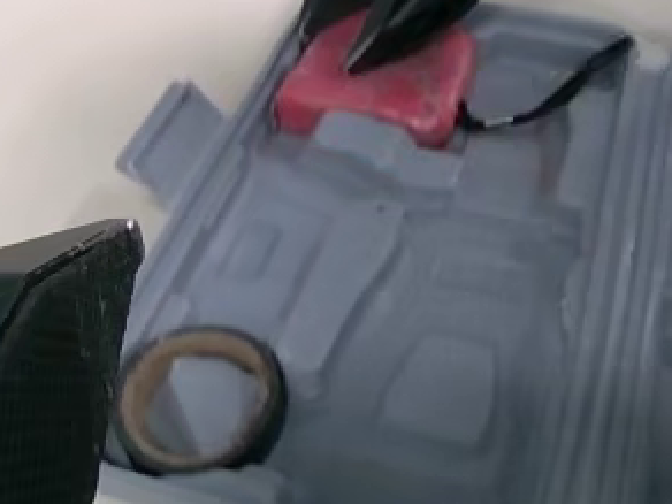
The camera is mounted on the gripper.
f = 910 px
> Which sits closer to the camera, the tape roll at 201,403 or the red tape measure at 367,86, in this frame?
Looks like the tape roll.
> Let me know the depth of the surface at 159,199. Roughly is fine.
Around 27 centimetres.
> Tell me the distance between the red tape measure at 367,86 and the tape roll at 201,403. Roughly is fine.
roughly 12 centimetres
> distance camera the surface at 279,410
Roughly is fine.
Around 23 centimetres.
